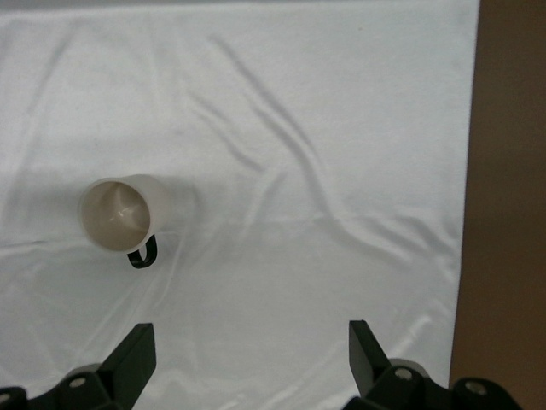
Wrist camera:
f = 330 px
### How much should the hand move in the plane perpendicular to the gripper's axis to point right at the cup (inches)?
left: 8.3 inches, up: 0.6 inches

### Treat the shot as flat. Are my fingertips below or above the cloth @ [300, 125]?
below

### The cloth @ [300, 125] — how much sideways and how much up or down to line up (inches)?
right: 1.9 inches, up: 5.3 inches

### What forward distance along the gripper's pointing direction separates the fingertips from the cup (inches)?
about 12.8 inches

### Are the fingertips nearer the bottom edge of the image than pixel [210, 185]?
yes

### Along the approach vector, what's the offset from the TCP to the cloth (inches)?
about 12.1 inches

